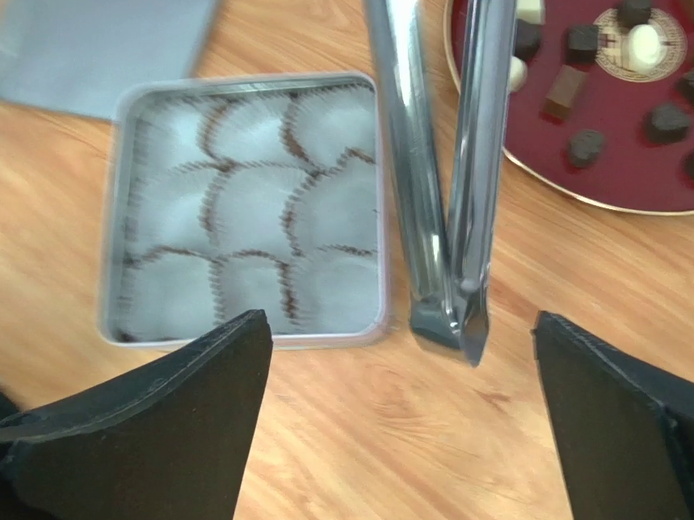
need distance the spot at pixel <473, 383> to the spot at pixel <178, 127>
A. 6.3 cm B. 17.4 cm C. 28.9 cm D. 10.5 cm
C. 28.9 cm
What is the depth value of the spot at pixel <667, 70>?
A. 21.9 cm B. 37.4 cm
B. 37.4 cm
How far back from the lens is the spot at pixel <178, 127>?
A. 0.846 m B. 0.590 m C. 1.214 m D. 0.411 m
D. 0.411 m
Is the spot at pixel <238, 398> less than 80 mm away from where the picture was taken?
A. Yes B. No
B. No
